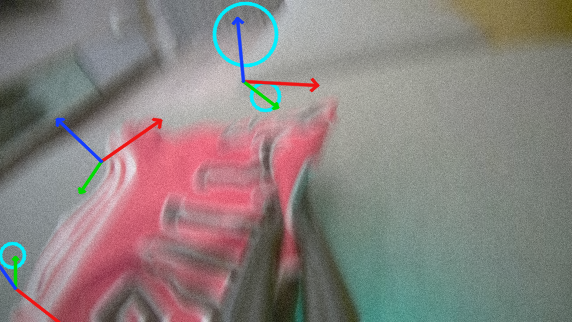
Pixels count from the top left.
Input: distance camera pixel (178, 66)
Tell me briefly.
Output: The camera is separated from pixel (178, 66) by 2386 millimeters.
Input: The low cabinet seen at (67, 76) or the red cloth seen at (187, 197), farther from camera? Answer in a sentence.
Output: Comparing how far the low cabinet seen at (67, 76) and the red cloth seen at (187, 197) are from the camera, the farther is the low cabinet.
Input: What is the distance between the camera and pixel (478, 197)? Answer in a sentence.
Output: From where the picture was taken, pixel (478, 197) is about 126 millimeters away.
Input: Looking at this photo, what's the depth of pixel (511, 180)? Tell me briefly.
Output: The image puts pixel (511, 180) at a depth of 127 millimeters.
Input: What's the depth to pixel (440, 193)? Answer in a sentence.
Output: From the viewpoint of this photo, pixel (440, 193) is 133 millimeters away.
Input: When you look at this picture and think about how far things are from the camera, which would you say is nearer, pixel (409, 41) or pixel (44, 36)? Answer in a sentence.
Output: Looking at pixel (409, 41) and pixel (44, 36), the camera sits closer to pixel (409, 41).
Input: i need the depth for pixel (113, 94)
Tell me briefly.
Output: The distance from the camera to pixel (113, 94) is 2304 millimeters.
